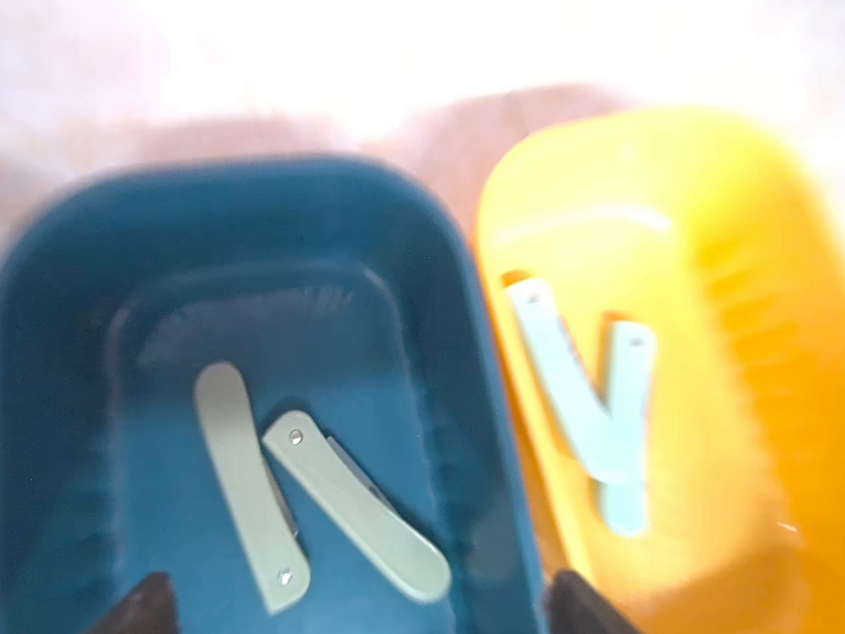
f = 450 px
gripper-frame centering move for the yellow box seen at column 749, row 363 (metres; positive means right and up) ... 0.206, -0.028
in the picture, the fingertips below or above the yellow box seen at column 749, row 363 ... below
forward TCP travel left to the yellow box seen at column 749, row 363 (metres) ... 0.143
